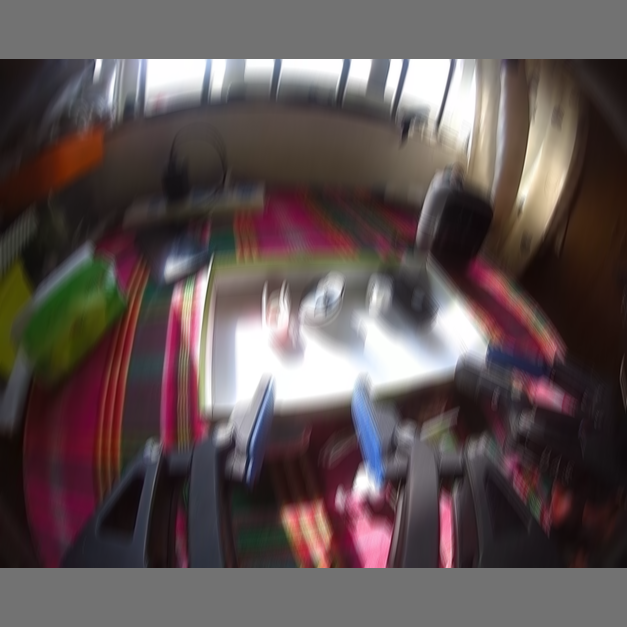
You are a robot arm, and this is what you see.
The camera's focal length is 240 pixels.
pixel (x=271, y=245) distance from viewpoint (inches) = 11.5
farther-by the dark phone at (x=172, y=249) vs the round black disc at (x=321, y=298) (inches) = 1.6
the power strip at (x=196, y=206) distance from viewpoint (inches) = 12.5
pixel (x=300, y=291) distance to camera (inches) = 9.4
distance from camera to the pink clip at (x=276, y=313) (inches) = 8.0
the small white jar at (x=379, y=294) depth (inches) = 8.7
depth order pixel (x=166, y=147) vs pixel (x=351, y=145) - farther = pixel (x=351, y=145)
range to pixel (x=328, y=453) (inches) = 5.4
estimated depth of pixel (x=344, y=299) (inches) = 9.5
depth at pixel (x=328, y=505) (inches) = 4.8
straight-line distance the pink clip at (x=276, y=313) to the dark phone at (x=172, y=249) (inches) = 6.9
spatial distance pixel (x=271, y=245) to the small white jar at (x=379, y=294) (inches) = 6.1
